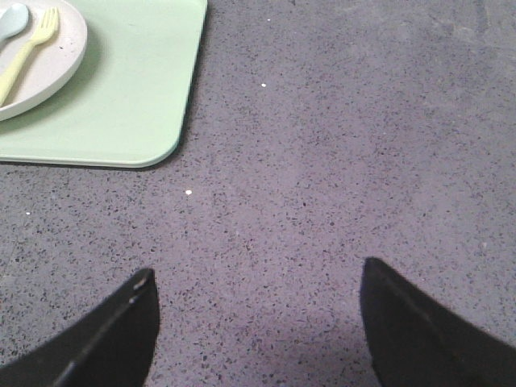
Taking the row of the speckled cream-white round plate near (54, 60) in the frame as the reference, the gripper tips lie below it.
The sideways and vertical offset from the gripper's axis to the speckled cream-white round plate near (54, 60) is 21.1 cm left and 4.5 cm up.
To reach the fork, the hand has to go left.
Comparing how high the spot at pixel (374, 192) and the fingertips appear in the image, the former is higher.
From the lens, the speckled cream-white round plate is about 40.9 cm away.
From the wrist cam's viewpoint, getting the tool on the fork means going up.
